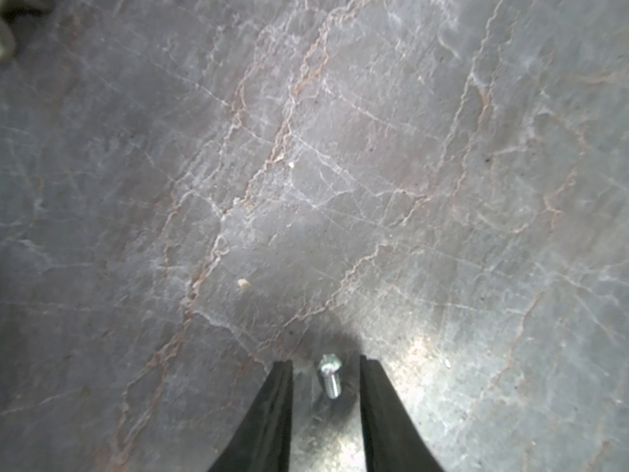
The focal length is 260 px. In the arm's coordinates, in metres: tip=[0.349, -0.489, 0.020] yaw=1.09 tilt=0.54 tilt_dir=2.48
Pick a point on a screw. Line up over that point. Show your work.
Screw: pixel (330, 364)
Going straight down, the gripper lands at: (321, 374)
Error right in the picture ≈ 0.003 m
Error up in the picture ≈ 0.003 m
Picture right, in the arm's axes = (cos(yaw), sin(yaw)) = (cos(1.09), sin(1.09)) = (0.462, 0.887)
Picture up, in the arm's axes = (-sin(yaw), cos(yaw)) = (-0.887, 0.462)
Move = error right · picture right + error up · picture up = 0.003 · (0.462, 0.887) + 0.003 · (-0.887, 0.462) = (-0.001, 0.004) m
New position = tip + move = (0.349, -0.489) + (-0.001, 0.004) = (0.348, -0.485) m
Length of the move = √((-0.001)² + 0.004²) = 0.004 m
Lined up to begin with (within 0.02 m)? 0.004 < 0.02, so yes
